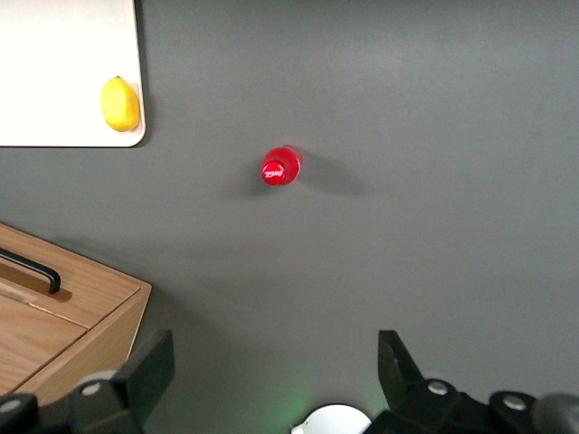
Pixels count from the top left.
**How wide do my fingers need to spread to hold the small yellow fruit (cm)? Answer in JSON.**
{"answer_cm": 5.7}

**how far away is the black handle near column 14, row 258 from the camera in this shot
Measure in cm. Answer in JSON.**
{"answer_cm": 52.1}

